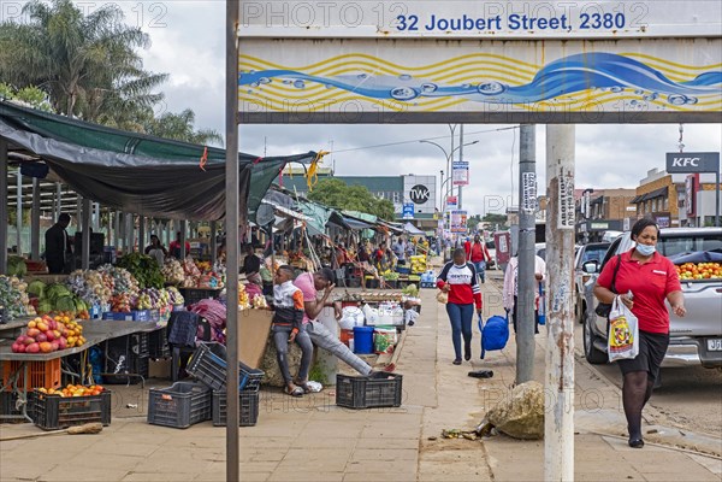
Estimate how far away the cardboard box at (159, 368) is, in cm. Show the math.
Edge pixels: (148, 368), (171, 368)
Physical size ≈ 29.8 cm
Apparent size = 171 - 148 = 23 px
Focal length ≈ 900 px
Distance = focal length · physical size / apparent size = 900 · 29.8 / 23 = 1166.1 cm
